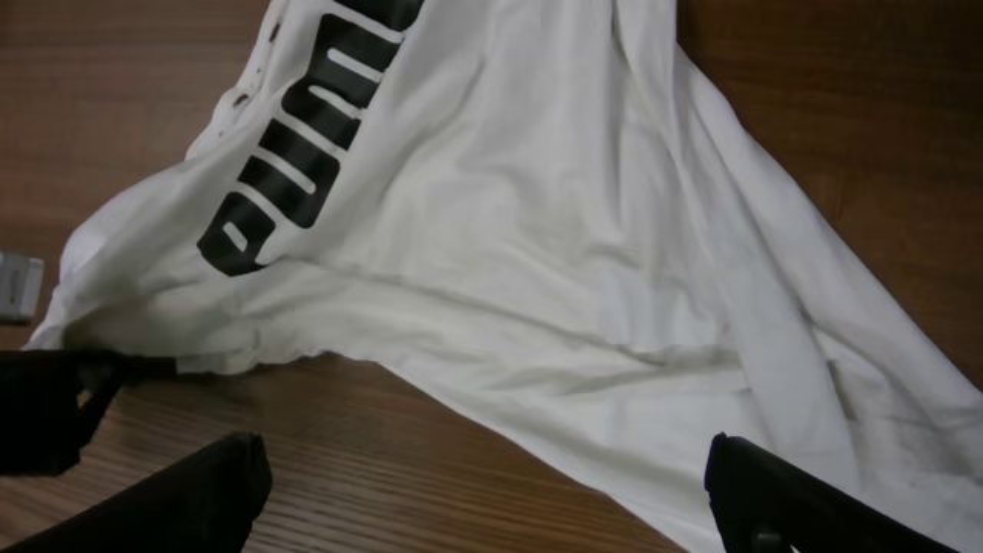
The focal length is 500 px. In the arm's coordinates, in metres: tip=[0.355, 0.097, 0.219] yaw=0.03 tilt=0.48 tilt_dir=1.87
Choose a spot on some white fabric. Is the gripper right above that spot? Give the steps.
White fabric: at (569, 254)
Spot straight below the gripper: (538, 340)
Gap right in the picture ≈ 0.020 m
Gap up in the picture ≈ 0.055 m
Picture right, in the arm's axes = (cos(yaw), sin(yaw)) = (cos(0.03), sin(0.03)) = (1.000, 0.030)
Picture up, in the arm's axes = (-sin(yaw), cos(yaw)) = (-0.030, 1.000)
Move = gap right × picture right + gap up × picture up = 0.020 × (1.000, 0.030) + 0.055 × (-0.030, 1.000) = (0.018, 0.056) m
Goal = tip + move = (0.355, 0.097) + (0.018, 0.056) = (0.373, 0.153) m
Distance to move = √(0.018² + 0.056²) = 0.059 m
Lined up (within 0.02 m)? 0.059 ≥ 0.02, so no
